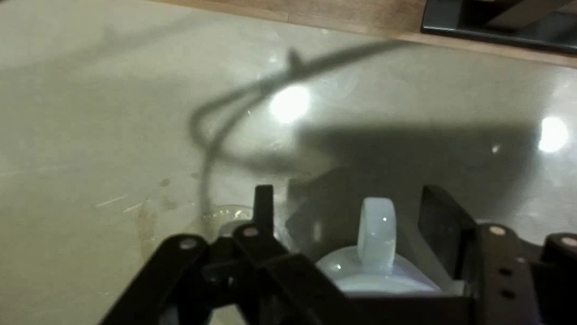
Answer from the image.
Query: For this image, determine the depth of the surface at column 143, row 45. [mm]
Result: 233
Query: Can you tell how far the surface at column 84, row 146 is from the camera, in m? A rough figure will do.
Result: 0.24
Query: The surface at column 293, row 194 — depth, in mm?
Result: 231
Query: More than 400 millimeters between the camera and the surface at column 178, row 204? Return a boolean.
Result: False
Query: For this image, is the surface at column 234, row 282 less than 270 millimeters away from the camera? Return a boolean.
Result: True
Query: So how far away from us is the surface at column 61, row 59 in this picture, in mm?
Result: 238
